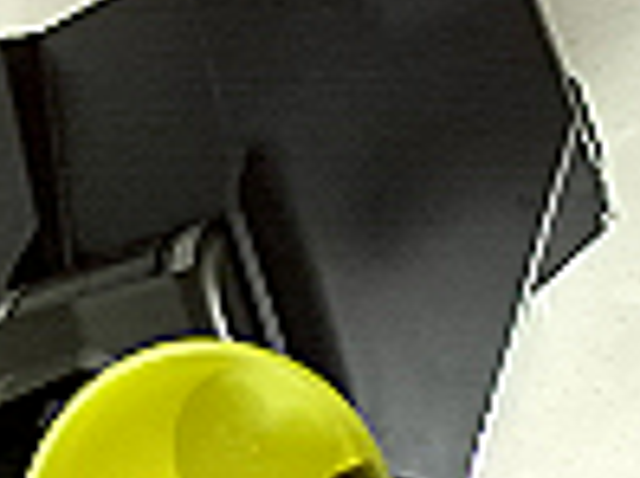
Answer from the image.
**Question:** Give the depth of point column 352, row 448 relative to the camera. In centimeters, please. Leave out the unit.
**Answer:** 14.5

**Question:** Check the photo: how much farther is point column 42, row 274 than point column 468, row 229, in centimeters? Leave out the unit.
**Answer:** 10.5

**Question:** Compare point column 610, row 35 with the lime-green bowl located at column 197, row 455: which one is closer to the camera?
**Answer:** lime-green bowl located at column 197, row 455

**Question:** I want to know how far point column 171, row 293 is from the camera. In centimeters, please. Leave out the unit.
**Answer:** 32.9

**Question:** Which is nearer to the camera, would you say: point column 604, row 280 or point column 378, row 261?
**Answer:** point column 378, row 261

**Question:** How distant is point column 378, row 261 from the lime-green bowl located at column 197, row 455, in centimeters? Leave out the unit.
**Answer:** 24.4

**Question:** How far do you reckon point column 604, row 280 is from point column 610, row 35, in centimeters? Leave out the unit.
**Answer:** 26.8

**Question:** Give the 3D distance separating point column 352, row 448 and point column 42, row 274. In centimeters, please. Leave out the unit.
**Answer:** 42.9

